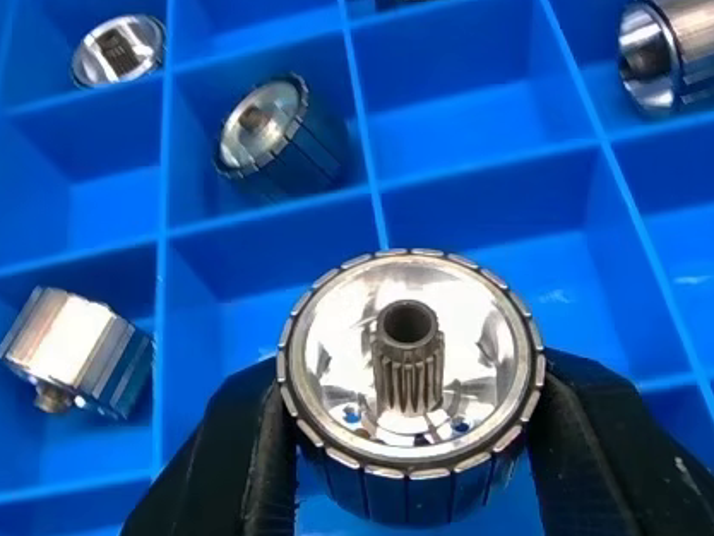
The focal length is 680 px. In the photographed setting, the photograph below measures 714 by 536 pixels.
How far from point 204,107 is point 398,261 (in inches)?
4.00

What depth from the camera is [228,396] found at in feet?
0.286

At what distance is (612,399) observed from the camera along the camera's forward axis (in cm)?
8.0

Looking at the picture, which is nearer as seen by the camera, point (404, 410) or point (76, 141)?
point (404, 410)

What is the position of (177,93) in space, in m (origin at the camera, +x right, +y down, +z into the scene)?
(-0.047, -0.046, 0.176)

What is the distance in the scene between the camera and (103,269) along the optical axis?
6.17 inches

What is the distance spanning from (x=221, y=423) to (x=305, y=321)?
0.022 metres

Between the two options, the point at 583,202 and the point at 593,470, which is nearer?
the point at 593,470

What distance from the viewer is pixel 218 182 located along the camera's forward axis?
0.607 ft

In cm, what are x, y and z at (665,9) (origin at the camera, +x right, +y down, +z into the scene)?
(7.2, -6.1, 15.9)

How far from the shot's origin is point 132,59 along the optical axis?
198 millimetres

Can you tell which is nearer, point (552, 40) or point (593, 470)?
point (593, 470)

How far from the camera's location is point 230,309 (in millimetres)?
171

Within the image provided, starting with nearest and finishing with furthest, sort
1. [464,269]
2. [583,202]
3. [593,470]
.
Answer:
1. [593,470]
2. [464,269]
3. [583,202]

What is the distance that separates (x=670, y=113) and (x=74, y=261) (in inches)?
5.82

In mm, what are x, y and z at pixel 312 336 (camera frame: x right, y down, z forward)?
(-6, 10, 97)

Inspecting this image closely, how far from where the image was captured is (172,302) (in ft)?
0.473

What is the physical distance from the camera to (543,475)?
0.091 m

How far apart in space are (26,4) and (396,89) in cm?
11.3

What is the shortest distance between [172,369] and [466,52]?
0.379 feet

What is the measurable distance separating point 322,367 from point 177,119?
10.3cm

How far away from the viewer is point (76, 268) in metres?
0.154

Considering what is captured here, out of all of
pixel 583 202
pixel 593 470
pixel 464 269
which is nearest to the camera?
pixel 593 470
